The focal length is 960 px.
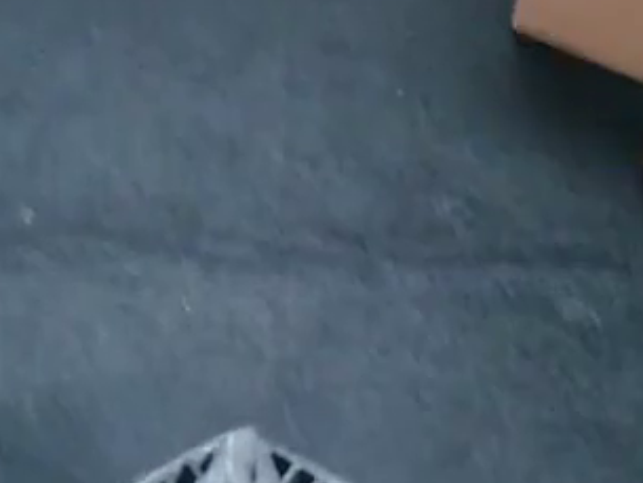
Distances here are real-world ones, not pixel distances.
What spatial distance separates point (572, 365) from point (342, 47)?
0.092m

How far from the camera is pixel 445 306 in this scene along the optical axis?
0.195 meters

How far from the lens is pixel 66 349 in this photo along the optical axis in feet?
0.601

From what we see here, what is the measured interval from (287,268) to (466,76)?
67mm

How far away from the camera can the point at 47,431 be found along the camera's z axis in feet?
0.572

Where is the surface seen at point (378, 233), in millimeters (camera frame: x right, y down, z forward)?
(12, -2, 203)

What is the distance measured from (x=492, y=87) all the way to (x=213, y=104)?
0.213 feet

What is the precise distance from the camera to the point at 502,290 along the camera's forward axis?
198 millimetres

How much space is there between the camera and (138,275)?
0.192 m

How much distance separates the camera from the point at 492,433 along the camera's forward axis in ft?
0.598

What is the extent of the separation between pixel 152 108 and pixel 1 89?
0.109 ft

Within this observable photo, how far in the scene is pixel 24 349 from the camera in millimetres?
182

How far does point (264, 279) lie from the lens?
0.194 meters

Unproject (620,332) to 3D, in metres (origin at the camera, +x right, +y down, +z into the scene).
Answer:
(0.062, 0.019, 0.196)

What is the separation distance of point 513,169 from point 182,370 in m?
0.086

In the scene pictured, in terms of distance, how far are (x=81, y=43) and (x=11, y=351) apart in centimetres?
7.7

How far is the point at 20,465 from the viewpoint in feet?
0.561

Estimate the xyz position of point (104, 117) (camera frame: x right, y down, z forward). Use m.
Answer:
(-0.047, -0.027, 0.212)
